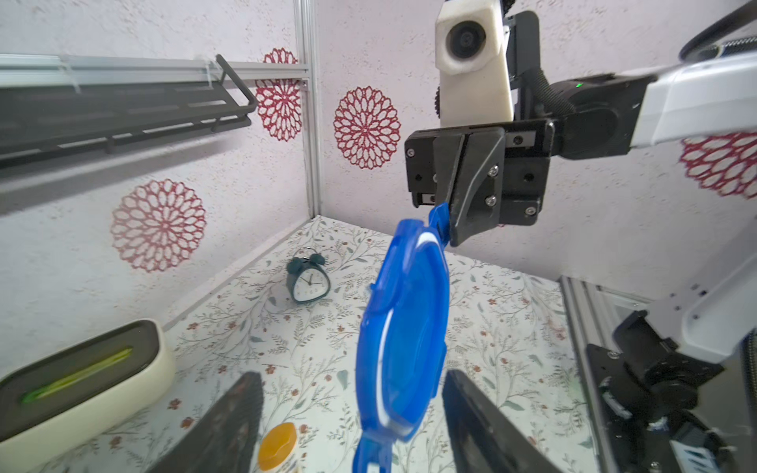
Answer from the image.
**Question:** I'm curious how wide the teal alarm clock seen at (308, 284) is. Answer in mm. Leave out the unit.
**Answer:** 83

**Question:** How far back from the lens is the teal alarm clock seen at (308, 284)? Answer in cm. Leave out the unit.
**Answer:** 55.2

